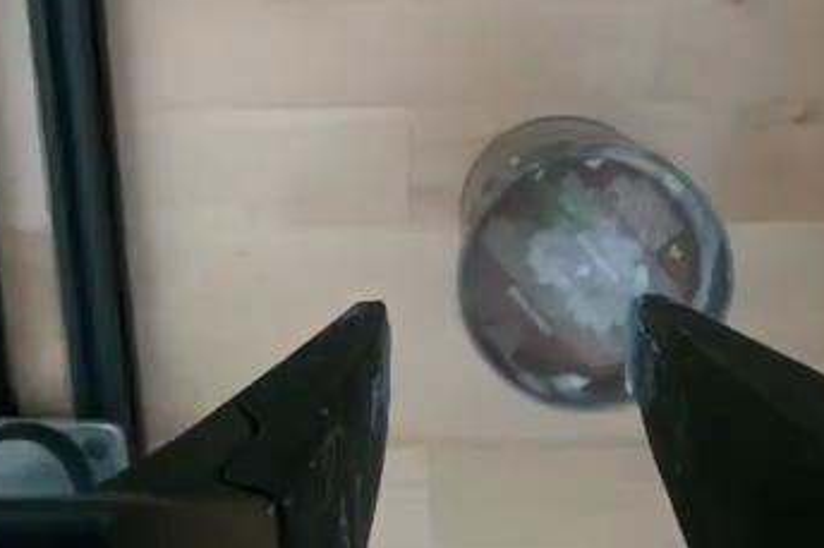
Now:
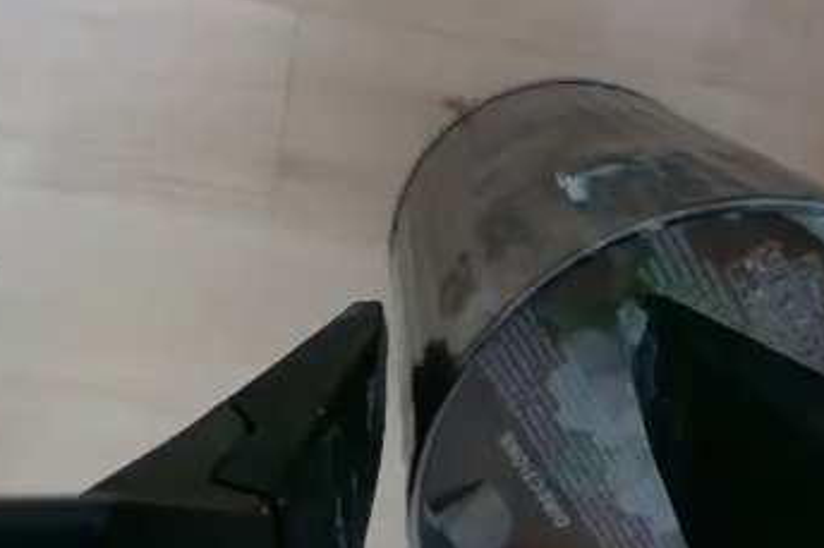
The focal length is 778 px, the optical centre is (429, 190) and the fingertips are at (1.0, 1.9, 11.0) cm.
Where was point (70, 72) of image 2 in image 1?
[294, 163]
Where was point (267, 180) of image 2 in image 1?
[404, 201]
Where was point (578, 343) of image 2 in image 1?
[537, 238]
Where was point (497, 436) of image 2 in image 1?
[507, 289]
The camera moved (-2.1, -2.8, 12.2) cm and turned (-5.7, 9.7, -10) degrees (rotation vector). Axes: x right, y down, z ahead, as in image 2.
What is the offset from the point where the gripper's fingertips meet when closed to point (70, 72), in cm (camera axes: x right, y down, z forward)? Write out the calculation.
Same point in image 1: (294, 163)
Lens distortion: small
With the camera's turn undone = (294, 163) rotated by (5.7, -9.7, 10) degrees = (166, 46)
Shift in x = 166 - 70 = 96 px
Pixels from centre = 166 - 429 = -263 px
Depth = (focal length × move right - pixels from centre × move ahead) / shift = (778 × (-2.1) - (-263) × 12.2) / 96 = (-1633.8 - (-3208.6)) / 96 = 1574.8 / 96 = 16.4 cm
Right of the camera = (x - centre x) × depth / focal length = (70 - 429) × 16.4 / 778 = -7.6 cm
Down from the camera = (y - centre y) × depth / focal length = (72 - 190) × 16.4 / 778 = -2.5 cm
From the fingertips = (right, down, depth) - fingertips = (-7.6, -2.5, 16.4) - (1.0, 1.9, 11.0) = (-8.6, -4.4, 5.4) cm
Would closing now pinch that exact spot? no
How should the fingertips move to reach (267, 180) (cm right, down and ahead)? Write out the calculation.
Same point in image 1: (404, 201)
Lens distortion: small
With the camera's turn undone = (404, 201) rotated by (5.7, -9.7, 10) degrees = (276, 107)
Shift in y = 107 - 180 = -73 px
Pixels from centre = 107 - 190 = -83 px
Depth = (focal length × move down - pixels from centre × move ahead) / shift = (778 × (-2.8) - (-83) × 12.2) / (-73) = (-2178.4 - (-1012.6)) / (-73) = -1165.8 / (-73) = 16.0 cm
Right of the camera = (x - centre x) × depth / focal length = (267 - 429) × 16.0 / 778 = -3.3 cm
Down from the camera = (y - centre y) × depth / focal length = (180 - 190) × 16.0 / 778 = -0.2 cm
From the fingertips = (right, down, depth) - fingertips = (-3.3, -0.2, 16.0) - (1.0, 1.9, 11.0) = (-4.3, -2.1, 5.0) cm
Would closing now pinch that exact spot? no
